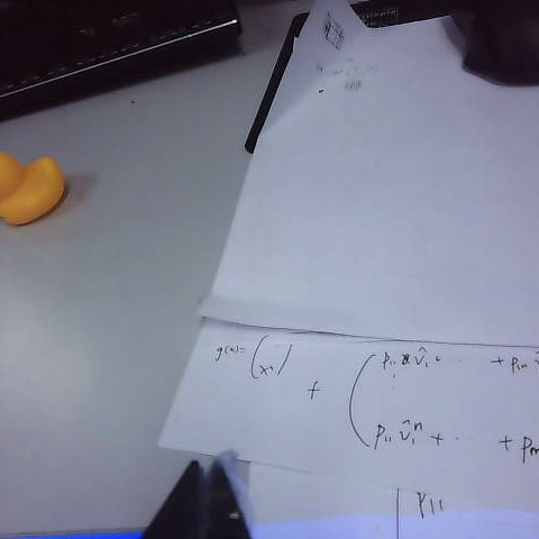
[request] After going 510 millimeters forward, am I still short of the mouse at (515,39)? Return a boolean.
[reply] False
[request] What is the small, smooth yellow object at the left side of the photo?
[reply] It is a yellow toy duck.
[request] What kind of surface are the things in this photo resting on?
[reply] They are resting on a plain, light grey tabletop.
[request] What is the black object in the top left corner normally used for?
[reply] Typing on a computer
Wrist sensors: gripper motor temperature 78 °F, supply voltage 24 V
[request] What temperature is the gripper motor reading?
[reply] 78 °F
